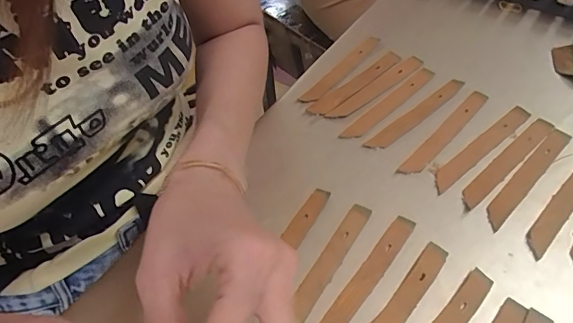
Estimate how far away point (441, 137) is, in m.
0.391
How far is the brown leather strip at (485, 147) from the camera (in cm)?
37.9
